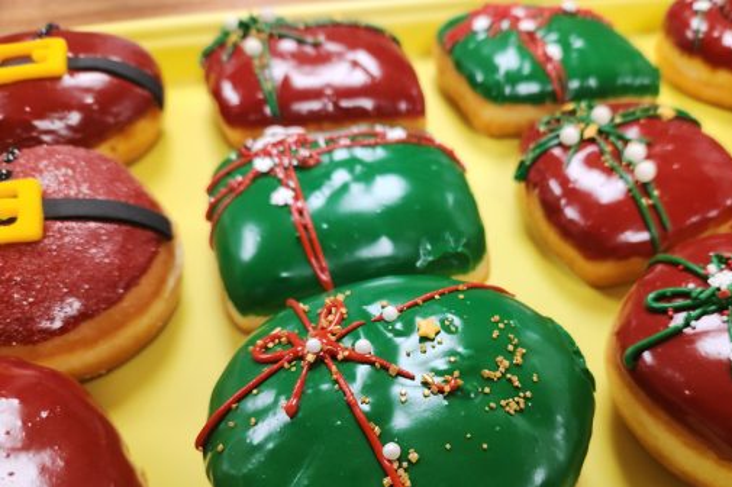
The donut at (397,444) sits 24.8 cm from the camera.
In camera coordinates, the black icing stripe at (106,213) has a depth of 29.8 cm.
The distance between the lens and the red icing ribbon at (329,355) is 26.2 cm.
